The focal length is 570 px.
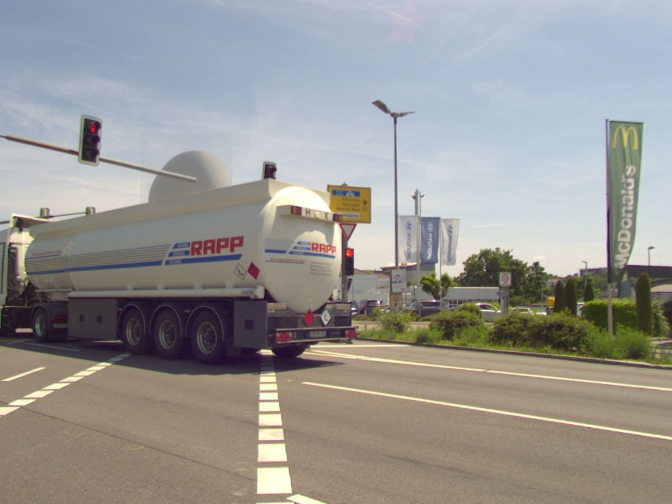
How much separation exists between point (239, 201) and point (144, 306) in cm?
364

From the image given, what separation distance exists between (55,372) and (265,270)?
15.2 feet

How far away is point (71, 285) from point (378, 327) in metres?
8.97

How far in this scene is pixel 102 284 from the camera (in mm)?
13499

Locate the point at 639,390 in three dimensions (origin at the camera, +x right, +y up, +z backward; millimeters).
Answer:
(5041, -2265, -10009)

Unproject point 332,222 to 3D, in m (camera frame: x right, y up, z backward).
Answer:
(-0.08, 0.50, -10.20)

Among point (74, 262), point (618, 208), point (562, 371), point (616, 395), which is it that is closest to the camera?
point (616, 395)

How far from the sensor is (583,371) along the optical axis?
13.5m

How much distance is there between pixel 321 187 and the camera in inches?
413

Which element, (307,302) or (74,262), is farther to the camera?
(74,262)

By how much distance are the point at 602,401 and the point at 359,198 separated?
5462mm

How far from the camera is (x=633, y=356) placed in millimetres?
13434

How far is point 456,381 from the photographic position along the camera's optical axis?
10.4m

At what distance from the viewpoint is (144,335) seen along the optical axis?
1209cm

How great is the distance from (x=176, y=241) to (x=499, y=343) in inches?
376

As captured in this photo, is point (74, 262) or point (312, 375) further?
point (74, 262)

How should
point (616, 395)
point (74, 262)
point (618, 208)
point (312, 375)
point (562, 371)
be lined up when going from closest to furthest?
point (616, 395) < point (312, 375) < point (562, 371) < point (74, 262) < point (618, 208)

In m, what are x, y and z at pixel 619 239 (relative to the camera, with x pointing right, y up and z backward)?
(12.00, 0.48, -25.71)

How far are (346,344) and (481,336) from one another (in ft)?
29.4

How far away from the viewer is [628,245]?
1009 inches

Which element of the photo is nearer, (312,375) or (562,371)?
(312,375)

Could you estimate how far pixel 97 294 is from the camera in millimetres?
13820

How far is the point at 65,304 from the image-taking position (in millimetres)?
16089
